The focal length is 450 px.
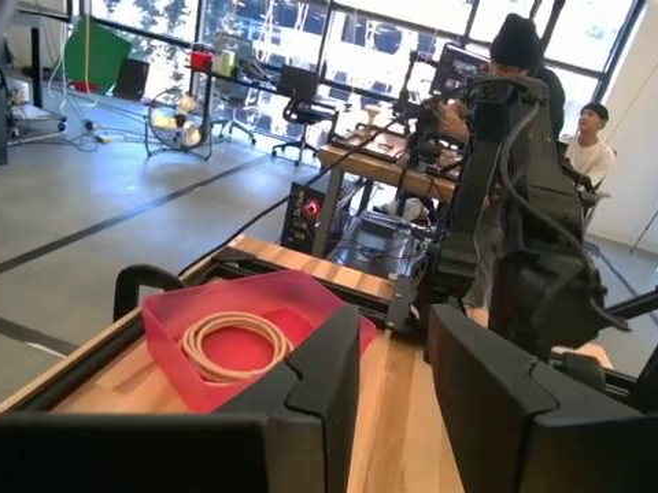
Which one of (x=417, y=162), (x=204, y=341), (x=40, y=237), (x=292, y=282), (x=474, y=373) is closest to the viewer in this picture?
(x=474, y=373)

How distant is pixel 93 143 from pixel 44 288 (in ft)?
8.143

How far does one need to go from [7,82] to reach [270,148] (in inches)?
92.42

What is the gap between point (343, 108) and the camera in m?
4.313

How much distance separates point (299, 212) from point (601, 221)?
3.358 m

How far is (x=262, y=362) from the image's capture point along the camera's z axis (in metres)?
0.590

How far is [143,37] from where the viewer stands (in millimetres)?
4668

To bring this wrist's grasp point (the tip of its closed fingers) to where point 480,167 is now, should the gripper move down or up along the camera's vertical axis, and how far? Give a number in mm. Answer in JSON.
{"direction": "up", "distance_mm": 134}

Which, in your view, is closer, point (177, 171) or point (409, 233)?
point (409, 233)

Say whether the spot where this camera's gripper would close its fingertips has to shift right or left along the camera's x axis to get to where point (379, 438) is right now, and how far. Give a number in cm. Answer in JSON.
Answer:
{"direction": "right", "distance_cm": 4.2}

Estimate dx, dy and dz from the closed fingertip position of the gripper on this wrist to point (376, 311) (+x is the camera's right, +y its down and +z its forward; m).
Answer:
(0.065, 0.092, 0.653)

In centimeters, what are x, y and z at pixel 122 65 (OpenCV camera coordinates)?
(-200.4, -177.0, 444.8)

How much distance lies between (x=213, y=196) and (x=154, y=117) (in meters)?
1.400

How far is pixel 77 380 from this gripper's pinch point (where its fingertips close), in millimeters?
499

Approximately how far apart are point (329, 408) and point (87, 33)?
5147 millimetres

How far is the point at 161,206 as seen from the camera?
3228mm

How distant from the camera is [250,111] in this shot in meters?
4.876

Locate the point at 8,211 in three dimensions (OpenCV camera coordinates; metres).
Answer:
(-1.866, -0.204, 2.695)

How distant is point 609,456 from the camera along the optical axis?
0.041 metres

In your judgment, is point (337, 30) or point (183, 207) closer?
point (183, 207)

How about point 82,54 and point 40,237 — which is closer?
point 40,237

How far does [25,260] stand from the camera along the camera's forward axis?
2.266 metres

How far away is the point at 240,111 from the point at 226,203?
1.750 m

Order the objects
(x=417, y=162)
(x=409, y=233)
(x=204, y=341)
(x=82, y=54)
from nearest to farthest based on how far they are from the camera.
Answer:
(x=204, y=341), (x=417, y=162), (x=409, y=233), (x=82, y=54)

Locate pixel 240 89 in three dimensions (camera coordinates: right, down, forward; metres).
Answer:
(-0.921, -1.648, 4.736)

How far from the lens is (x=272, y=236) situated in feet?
10.362

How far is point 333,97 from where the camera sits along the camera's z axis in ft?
14.670
